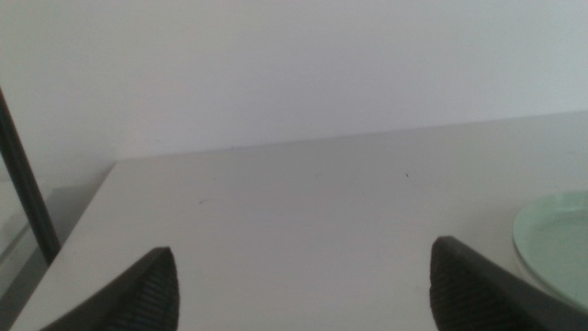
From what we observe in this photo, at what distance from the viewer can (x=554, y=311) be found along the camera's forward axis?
0.08 m

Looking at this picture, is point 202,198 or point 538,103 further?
point 538,103

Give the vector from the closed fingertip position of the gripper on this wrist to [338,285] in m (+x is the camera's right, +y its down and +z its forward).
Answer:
(0.031, 0.075, 0.246)

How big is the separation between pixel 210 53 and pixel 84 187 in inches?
11.79

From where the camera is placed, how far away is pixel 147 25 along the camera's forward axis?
0.57m

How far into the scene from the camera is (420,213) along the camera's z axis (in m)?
0.46

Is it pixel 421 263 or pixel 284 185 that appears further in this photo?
pixel 284 185

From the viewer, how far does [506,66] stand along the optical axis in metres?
0.63

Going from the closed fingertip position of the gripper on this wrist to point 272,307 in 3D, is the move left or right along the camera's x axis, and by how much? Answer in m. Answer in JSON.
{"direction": "left", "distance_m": 0.025}

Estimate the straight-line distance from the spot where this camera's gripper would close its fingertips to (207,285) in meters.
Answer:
0.28

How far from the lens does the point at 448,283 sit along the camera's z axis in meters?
0.10

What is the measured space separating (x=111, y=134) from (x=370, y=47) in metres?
0.41

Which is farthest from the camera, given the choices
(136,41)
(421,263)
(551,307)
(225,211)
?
(136,41)

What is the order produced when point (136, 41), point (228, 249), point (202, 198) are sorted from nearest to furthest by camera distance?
1. point (228, 249)
2. point (202, 198)
3. point (136, 41)

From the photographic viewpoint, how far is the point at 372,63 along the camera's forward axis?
61.7 cm

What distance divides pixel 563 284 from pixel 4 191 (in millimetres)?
669

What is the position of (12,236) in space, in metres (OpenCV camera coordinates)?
(-0.347, 0.084, 0.505)

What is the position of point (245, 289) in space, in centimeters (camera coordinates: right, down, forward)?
(-4.6, 10.7, 36.7)

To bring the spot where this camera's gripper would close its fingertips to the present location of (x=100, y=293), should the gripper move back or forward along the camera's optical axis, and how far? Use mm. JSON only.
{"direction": "back", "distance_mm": 30}

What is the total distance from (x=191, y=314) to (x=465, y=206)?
0.31 metres

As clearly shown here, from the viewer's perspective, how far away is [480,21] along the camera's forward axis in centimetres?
60.1

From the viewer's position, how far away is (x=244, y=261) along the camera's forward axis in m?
0.40

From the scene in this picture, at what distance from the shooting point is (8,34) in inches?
21.86

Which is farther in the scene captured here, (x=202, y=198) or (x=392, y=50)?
(x=392, y=50)

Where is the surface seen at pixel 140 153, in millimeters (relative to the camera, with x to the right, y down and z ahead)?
(-246, -23, 648)

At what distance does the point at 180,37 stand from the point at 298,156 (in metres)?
0.23

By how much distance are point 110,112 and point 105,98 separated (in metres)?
0.02
